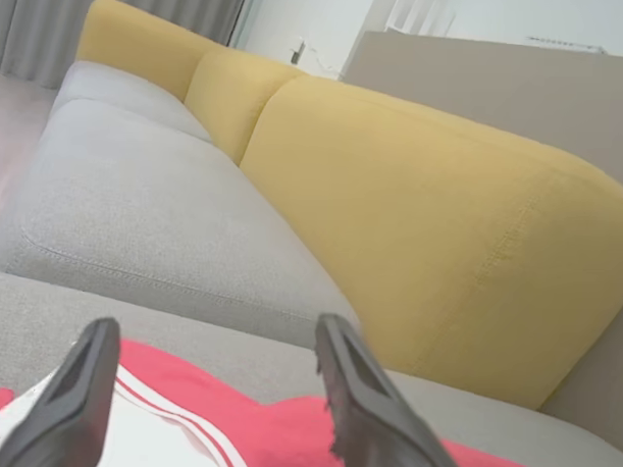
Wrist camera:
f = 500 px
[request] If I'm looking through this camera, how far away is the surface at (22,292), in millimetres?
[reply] 382mm
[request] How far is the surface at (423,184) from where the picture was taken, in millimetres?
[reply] 874mm
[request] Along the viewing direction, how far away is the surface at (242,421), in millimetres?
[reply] 280mm
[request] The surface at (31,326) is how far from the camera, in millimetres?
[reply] 336mm
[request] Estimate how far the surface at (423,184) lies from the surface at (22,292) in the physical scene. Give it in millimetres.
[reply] 659mm
